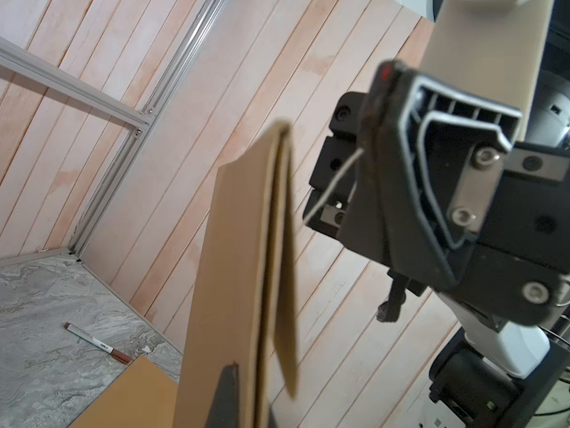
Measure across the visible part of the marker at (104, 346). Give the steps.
Actual size ≈ 14.1 cm
Endpoints: (64, 323), (130, 362)
Apparent size = sqrt((130 - 64)^2 + (362 - 323)^2) = 77 px
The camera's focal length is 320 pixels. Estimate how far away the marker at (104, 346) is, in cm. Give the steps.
Depth = focal length * actual size / apparent size = 320 * 14.1 / 77 = 58.6 cm
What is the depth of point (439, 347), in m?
0.719
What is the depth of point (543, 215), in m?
0.110
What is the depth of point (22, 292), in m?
0.601
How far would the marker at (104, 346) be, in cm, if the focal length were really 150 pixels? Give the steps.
Depth = focal length * actual size / apparent size = 150 * 14.1 / 77 = 27.5 cm
